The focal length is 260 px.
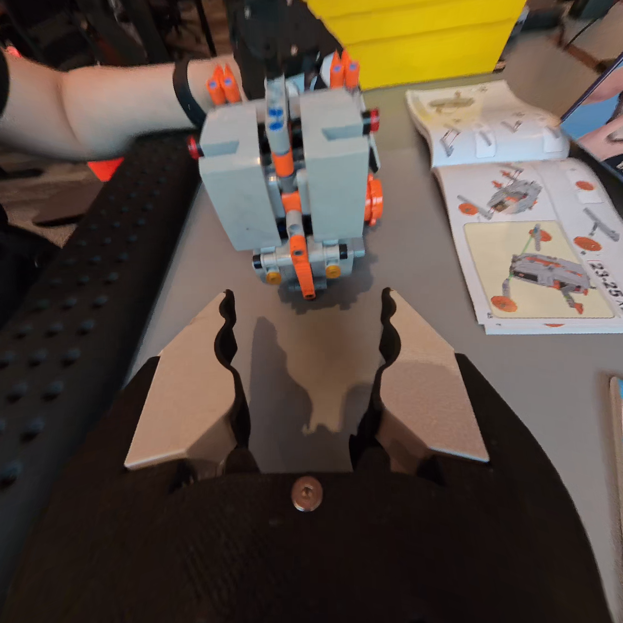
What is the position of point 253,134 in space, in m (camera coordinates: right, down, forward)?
(-0.023, -0.069, 0.102)

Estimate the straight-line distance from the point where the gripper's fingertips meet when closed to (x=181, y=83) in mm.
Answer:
307

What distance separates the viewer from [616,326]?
162 millimetres

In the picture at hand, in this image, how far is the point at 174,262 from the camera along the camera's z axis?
9.29 inches

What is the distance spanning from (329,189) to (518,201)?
206 mm

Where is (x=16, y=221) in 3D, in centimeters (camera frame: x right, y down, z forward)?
(-171.1, -52.3, 151.7)

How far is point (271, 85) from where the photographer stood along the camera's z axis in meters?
0.107

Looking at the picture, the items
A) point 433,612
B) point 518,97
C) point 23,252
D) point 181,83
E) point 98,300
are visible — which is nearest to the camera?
point 433,612

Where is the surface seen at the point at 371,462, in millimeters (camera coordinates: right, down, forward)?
(13, 34, 58)

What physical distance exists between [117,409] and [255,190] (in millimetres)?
89

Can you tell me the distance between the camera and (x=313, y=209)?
0.114 meters

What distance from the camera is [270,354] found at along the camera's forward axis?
0.588 feet

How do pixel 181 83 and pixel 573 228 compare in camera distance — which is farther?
pixel 181 83

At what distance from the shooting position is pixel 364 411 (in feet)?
0.504

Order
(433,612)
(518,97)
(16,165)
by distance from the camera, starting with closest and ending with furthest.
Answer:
1. (433,612)
2. (518,97)
3. (16,165)

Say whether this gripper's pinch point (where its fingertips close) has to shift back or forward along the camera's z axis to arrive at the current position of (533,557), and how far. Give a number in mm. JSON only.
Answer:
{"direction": "back", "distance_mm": 108}

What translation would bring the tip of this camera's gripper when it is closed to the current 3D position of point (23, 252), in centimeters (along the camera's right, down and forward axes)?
(-27.1, -4.3, 9.4)

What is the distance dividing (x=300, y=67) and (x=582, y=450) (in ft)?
1.099

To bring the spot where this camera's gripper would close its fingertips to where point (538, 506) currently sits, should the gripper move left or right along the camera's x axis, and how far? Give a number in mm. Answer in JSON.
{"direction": "right", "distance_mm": 46}

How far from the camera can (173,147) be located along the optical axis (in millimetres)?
306

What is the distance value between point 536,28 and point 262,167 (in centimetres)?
65.3

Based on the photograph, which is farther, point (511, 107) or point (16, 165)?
point (16, 165)

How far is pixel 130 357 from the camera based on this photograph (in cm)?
18.5

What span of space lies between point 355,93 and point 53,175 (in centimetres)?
254.2

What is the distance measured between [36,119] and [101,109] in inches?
2.57

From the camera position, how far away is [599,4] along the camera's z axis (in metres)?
0.417
